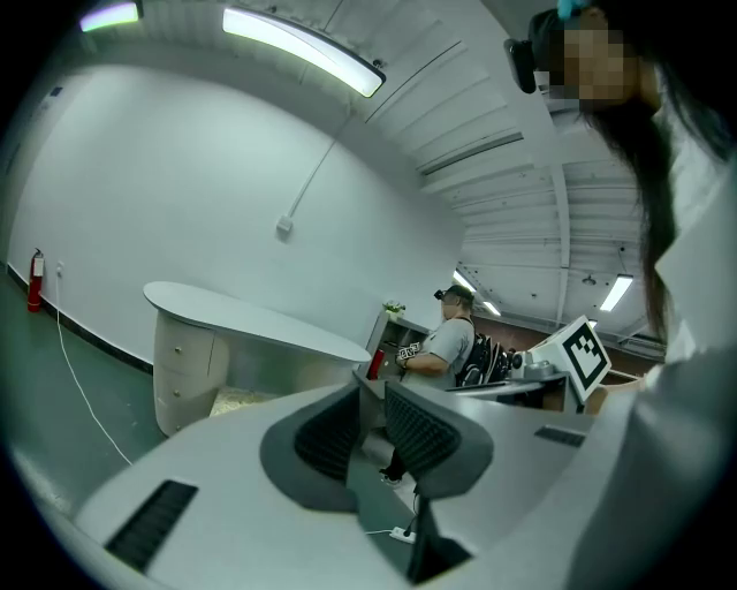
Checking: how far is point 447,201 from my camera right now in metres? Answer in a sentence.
Relative to the camera, point 447,201 sits at a depth of 1.82m.
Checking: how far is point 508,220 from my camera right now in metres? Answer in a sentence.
Relative to the camera, point 508,220 sits at a depth of 1.64m.
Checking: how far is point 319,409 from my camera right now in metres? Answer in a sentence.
Relative to the camera, point 319,409 sits at a depth of 0.08m.
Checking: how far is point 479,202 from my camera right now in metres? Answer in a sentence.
Relative to the camera, point 479,202 sits at a depth of 1.62m.
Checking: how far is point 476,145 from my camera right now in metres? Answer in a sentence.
Relative to the camera, point 476,145 sits at a depth of 1.03m.
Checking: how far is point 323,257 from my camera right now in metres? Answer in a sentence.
Relative to the camera, point 323,257 sits at a depth of 1.21m.
